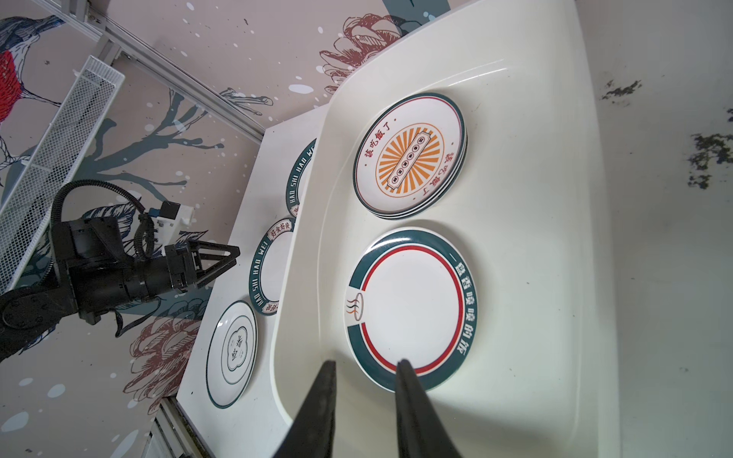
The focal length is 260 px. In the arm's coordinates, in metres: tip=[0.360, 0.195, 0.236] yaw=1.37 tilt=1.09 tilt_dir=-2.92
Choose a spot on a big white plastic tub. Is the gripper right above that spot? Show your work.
Big white plastic tub: pixel (528, 399)
Going straight down, the gripper lands at: (500, 367)
Offset right in the image ≈ 0.018 m
Offset up in the image ≈ -0.023 m
Image right, in the arm's axes = (cos(yaw), sin(yaw)) = (cos(1.37), sin(1.37)) = (0.199, 0.980)
Image up, in the arm's axes = (-sin(yaw), cos(yaw)) = (-0.980, 0.199)
Move = offset right * image right + offset up * image up = 0.018 * (0.199, 0.980) + (-0.023) * (-0.980, 0.199) = (0.026, 0.013) m
Target = tip + move = (0.360, 0.195) + (0.026, 0.013) = (0.386, 0.208) m
Length of the move = sqrt(0.026^2 + 0.013^2) = 0.029 m
Lined up (within 0.02 m)? 0.029 >= 0.02, so no
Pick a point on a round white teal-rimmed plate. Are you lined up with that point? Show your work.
Round white teal-rimmed plate: pixel (410, 306)
Going straight down, the gripper lands at: (500, 367)
Offset right in the image ≈ -0.087 m
Offset up in the image ≈ 0.064 m
Image right, in the arm's axes = (cos(yaw), sin(yaw)) = (cos(1.37), sin(1.37)) = (0.199, 0.980)
Image up, in the arm's axes = (-sin(yaw), cos(yaw)) = (-0.980, 0.199)
Move = offset right * image right + offset up * image up = -0.087 * (0.199, 0.980) + 0.064 * (-0.980, 0.199) = (-0.080, -0.073) m
Target = tip + move = (0.360, 0.195) + (-0.080, -0.073) = (0.280, 0.122) m
Length of the move = sqrt((-0.080)^2 + (-0.073)^2) = 0.108 m
Lined up (within 0.02 m)? 0.108 >= 0.02, so no
